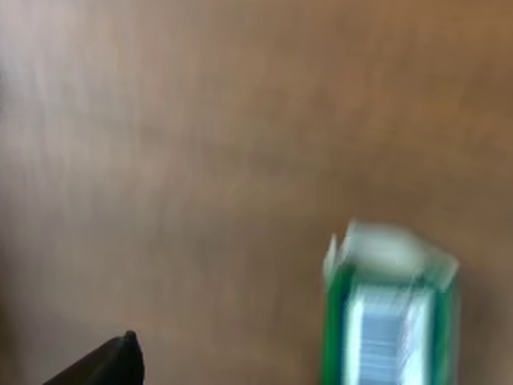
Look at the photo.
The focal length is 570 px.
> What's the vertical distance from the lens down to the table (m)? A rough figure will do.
It's 0.16 metres up.
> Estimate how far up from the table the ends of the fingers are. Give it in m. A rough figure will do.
The tips are 0.06 metres up.
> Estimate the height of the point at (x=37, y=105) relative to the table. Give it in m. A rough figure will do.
Its height is 0.00 metres.
